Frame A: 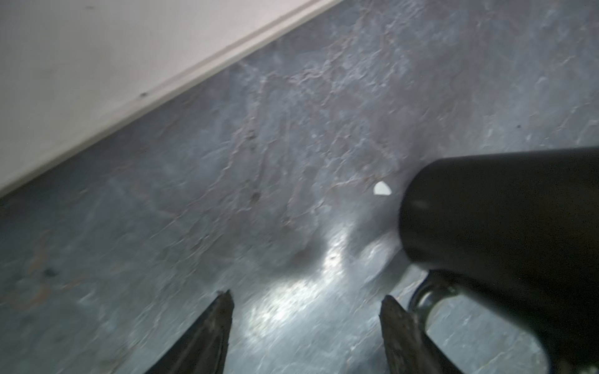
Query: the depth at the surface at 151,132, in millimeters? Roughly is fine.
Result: roughly 110 mm
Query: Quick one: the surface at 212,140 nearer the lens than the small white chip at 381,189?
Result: yes
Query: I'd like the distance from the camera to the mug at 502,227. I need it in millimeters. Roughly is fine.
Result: roughly 86 mm
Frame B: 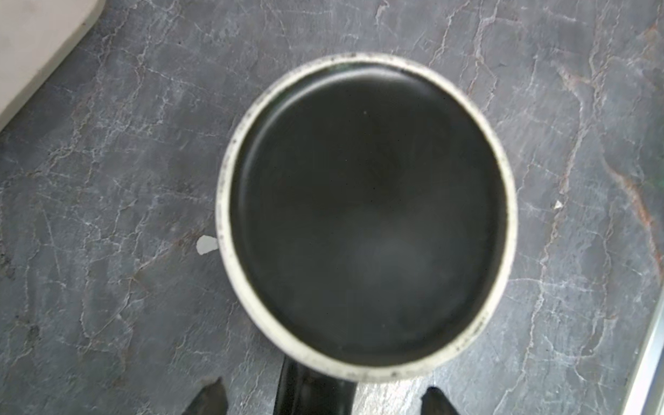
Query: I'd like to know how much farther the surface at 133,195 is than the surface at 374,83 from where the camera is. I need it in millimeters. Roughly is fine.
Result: roughly 77 mm
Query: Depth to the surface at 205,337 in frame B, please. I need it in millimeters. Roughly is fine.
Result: roughly 171 mm
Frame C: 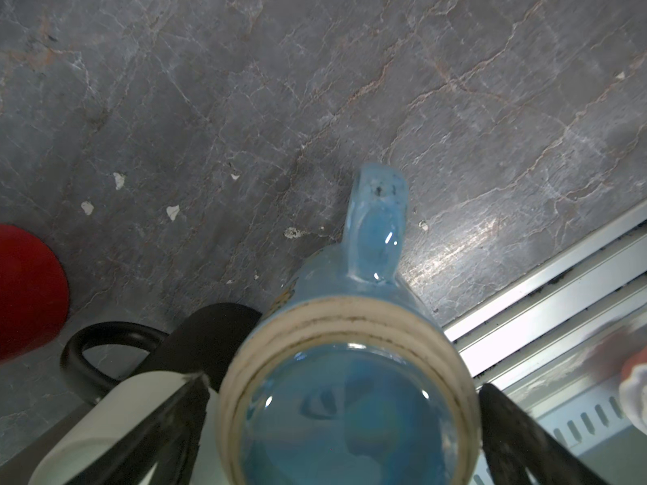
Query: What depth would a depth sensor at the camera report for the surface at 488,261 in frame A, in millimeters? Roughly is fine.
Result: roughly 91 mm
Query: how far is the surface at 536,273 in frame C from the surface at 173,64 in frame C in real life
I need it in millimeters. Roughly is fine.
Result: roughly 278 mm
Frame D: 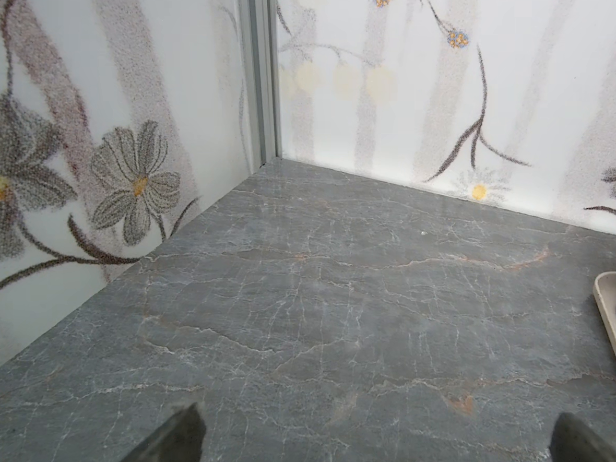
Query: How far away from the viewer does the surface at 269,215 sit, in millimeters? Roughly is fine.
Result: roughly 392 mm
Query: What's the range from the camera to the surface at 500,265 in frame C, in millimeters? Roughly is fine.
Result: roughly 181 mm
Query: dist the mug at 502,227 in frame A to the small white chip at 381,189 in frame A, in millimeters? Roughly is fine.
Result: roughly 64 mm
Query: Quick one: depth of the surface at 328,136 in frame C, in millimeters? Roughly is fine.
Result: roughly 180 mm
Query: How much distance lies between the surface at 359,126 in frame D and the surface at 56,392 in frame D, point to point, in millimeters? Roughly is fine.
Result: roughly 399 mm
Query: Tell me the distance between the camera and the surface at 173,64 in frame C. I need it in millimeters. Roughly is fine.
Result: roughly 183 mm
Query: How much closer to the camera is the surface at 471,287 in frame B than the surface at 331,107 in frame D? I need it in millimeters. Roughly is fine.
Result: 396 mm
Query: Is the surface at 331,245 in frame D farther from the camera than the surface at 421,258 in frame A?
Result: yes
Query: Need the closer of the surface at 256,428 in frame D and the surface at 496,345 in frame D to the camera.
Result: the surface at 256,428 in frame D
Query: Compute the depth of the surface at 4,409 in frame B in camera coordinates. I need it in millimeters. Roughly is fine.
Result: roughly 154 mm
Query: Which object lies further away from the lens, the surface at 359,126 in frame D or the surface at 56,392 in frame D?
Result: the surface at 359,126 in frame D
